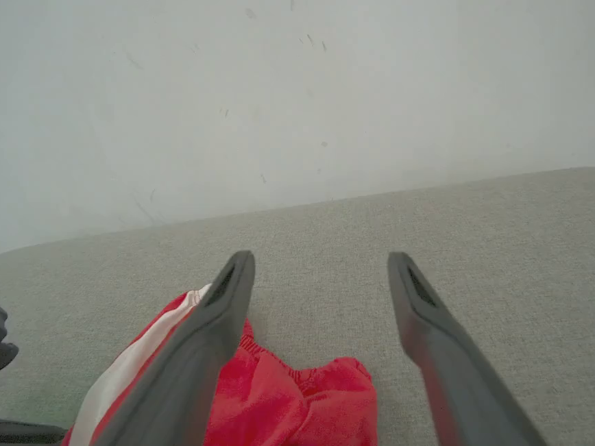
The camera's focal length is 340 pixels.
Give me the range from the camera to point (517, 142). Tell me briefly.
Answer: Looks like 0.553 metres.
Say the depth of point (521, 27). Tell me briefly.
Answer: Close to 0.456 metres.
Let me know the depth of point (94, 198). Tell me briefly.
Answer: 0.697 metres from the camera.
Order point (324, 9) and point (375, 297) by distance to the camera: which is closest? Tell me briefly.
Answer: Point (375, 297) is closer.
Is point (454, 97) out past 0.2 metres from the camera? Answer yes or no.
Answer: Yes
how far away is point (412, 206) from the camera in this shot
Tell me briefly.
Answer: About 0.425 metres.
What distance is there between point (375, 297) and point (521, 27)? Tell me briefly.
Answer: roughly 0.463 metres
